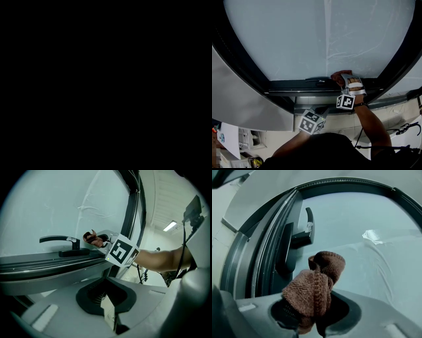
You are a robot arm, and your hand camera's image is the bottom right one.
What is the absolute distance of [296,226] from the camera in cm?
13.4

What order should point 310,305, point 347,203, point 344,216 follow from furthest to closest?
point 347,203, point 344,216, point 310,305

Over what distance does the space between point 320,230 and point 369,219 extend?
17.1cm

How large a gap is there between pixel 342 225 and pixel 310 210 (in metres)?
0.10

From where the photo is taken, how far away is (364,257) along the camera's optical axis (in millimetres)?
117

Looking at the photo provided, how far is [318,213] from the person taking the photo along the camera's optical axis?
0.712ft

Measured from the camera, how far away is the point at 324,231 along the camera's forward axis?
0.553 feet

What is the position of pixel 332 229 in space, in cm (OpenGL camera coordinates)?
(4.2, 6.8, -16.7)

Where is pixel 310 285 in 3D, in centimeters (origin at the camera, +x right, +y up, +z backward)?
(-0.7, -3.1, -5.8)

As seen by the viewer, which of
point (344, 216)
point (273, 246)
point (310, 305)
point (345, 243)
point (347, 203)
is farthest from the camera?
point (347, 203)

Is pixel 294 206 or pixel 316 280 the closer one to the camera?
pixel 316 280

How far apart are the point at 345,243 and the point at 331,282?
4.05 inches

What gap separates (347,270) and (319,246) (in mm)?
82

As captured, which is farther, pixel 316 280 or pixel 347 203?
pixel 347 203

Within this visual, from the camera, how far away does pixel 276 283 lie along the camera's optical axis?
0.270 ft

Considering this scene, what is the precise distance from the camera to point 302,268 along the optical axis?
0.14 m

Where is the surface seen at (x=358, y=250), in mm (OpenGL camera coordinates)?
(92, 8, -126)

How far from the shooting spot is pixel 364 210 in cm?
18.2

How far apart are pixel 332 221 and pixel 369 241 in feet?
0.40

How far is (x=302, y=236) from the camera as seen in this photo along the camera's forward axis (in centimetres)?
10.5

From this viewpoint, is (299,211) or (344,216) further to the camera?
(299,211)

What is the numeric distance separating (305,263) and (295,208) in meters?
0.20

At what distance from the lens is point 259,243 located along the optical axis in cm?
8.6
